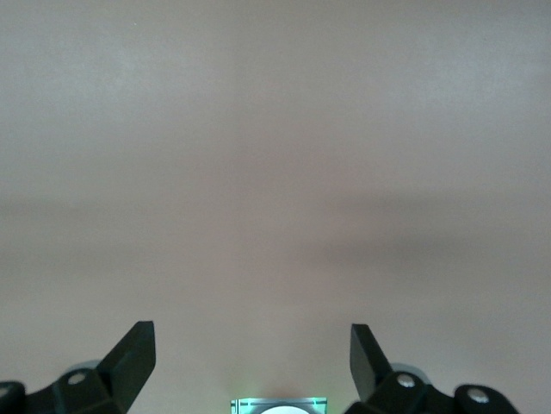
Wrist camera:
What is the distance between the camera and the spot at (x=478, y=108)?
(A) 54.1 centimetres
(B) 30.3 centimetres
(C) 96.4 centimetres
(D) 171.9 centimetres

(A) 54.1 centimetres

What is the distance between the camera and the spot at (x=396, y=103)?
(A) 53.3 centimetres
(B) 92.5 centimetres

(A) 53.3 centimetres

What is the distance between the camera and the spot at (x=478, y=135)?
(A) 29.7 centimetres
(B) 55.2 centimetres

(B) 55.2 centimetres

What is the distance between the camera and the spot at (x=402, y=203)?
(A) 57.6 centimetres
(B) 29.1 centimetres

(A) 57.6 centimetres

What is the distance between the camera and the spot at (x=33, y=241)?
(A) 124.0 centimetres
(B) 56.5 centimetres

(B) 56.5 centimetres

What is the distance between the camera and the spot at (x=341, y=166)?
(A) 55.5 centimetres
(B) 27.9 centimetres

(A) 55.5 centimetres

